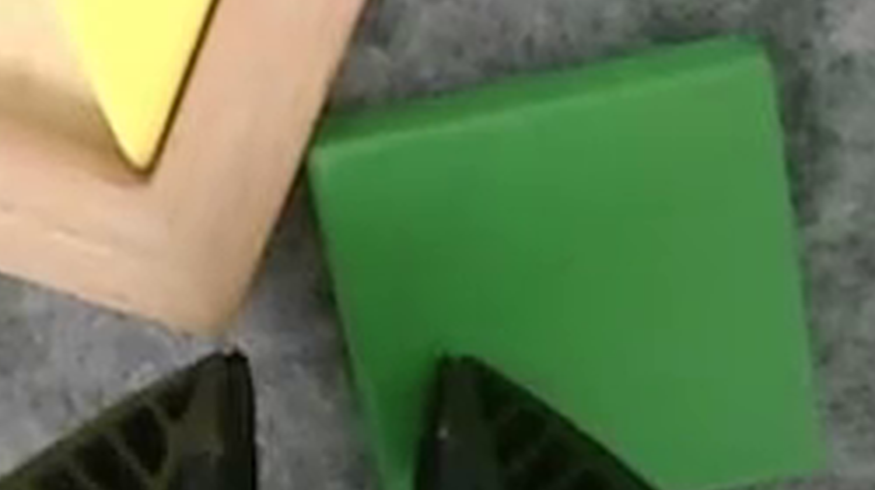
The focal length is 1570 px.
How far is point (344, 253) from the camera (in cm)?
12.1
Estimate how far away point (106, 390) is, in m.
0.131
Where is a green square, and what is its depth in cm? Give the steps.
Pixel: (582, 250)
Edges: (344, 338), (800, 246)
Span in pixels = √((800 - 344)² + (338 - 246)²) = 465 px
Actual span ≈ 3.6 cm
Distance = focal length · actual span / span in pixels = 1570 · 3.6 / 465 = 12.2 cm
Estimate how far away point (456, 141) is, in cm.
11.9
